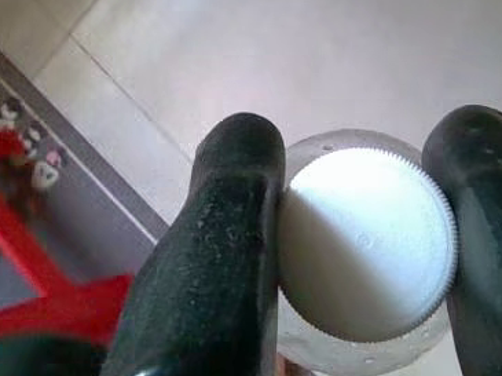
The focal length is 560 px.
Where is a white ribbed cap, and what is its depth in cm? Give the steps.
Pixel: (367, 237)
Edges: (367, 149), (367, 342)
Apparent size = 342 - 149 = 193 px
True size ~ 2.7 cm
Depth = focal length * true size / apparent size = 560 * 2.7 / 193 = 7.8 cm
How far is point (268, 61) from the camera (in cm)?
71.6
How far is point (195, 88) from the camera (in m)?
0.741
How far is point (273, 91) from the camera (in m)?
0.712
